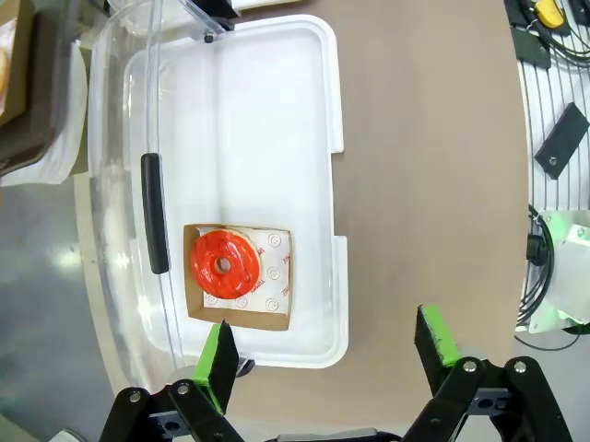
Let me know the depth of the spot at (150, 386).
~31.2 cm.

Need the farther of the spot at (388, 239) and the spot at (136, 172) from the camera.
The spot at (388, 239).

From this vantage point, how far off is the red donut seen at (224, 266)?
~41.8 cm.

Which has more distance from the camera: the spot at (419, 197) or the spot at (44, 312)?
The spot at (44, 312).

distance from camera to the spot at (155, 180)?
~23.4 cm.

Give me the range from the camera to the spot at (262, 89).
~39.7 cm.

Judging from the image, how far is the red donut seen at (224, 266) from the spot at (150, 386)?
~17.5 cm.

